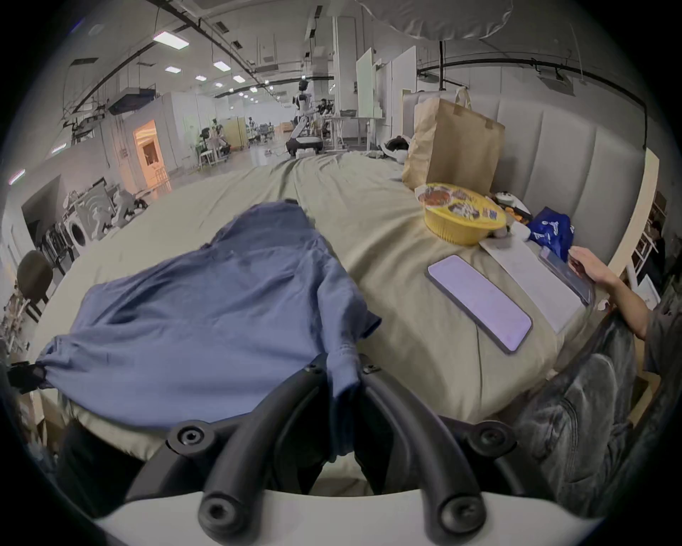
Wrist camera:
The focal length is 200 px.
The surface at (268, 275) and the phone located at (480, 303): distance?
(A) 0.27 m
(B) 0.42 m
A

I'd like to know how much farther the surface at (434, 206) is than the surface at (391, 281) from where the camera is.
(A) 0.05 m
(B) 0.04 m
A

What depth does the camera see the phone located at (480, 303) at?
(A) 0.22 m
(B) 0.13 m
(C) 0.35 m
(D) 0.57 m
A

does the surface at (211, 120) sit further than 10 m away from the lens
(A) No
(B) Yes
A

Has the surface at (246, 433) got more than 0.03 m of space between it and the camera?
(A) No
(B) Yes
B

